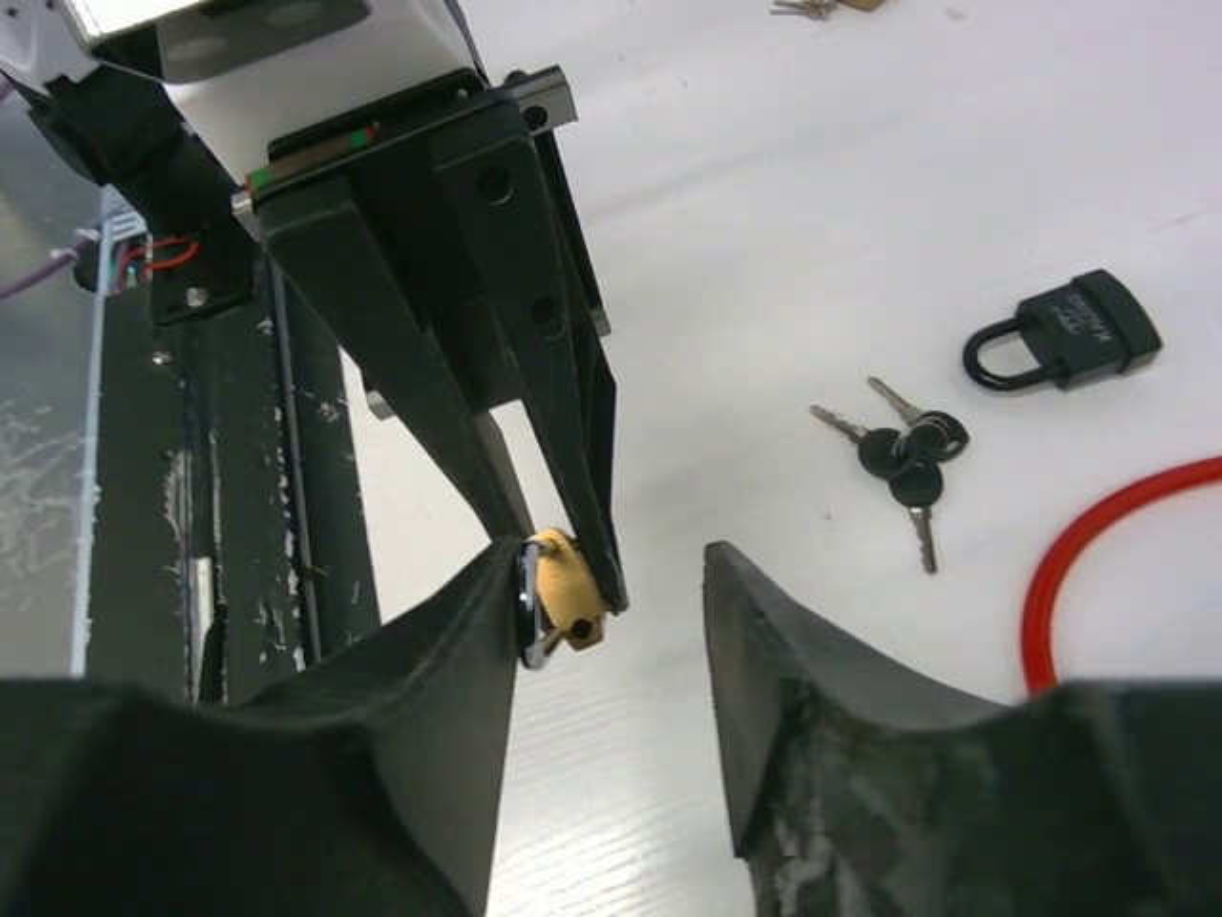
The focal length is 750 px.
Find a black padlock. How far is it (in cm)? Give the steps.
Location: (1066, 333)
Edges: (1038, 295), (1076, 386)
Span in pixels = sqrt((1076 - 1038)**2 + (386 - 295)**2) = 99 px
True span ~ 5.4 cm
Distance = focal length * true span / span in pixels = 750 * 5.4 / 99 = 40.9 cm
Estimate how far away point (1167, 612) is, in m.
0.34
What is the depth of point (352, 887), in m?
0.07
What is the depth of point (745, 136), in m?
0.52
